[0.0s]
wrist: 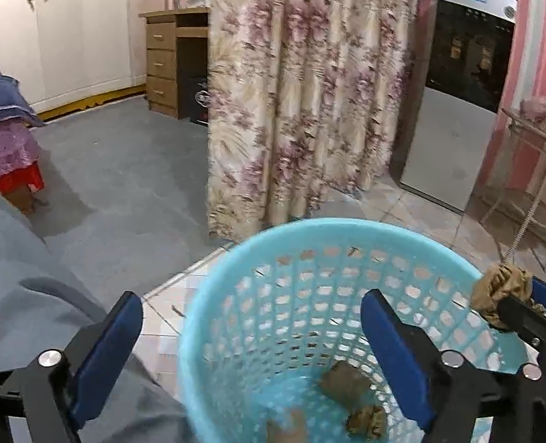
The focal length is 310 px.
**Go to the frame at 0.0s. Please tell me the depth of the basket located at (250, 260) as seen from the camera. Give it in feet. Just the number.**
0.8

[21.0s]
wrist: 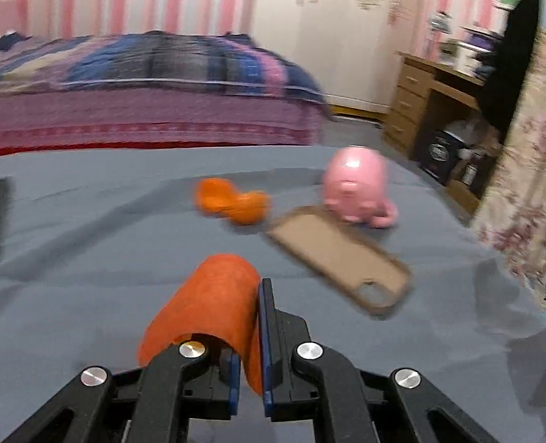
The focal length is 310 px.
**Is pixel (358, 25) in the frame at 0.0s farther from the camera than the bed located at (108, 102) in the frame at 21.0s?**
No.

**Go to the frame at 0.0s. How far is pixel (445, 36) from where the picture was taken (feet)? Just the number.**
3.3

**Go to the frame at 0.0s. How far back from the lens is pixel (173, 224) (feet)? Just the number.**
3.5

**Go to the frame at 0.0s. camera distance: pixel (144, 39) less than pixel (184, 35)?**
No.

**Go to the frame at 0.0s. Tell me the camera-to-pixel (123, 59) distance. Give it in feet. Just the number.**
7.2

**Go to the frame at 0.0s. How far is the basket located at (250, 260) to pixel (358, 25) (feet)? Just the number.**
3.0

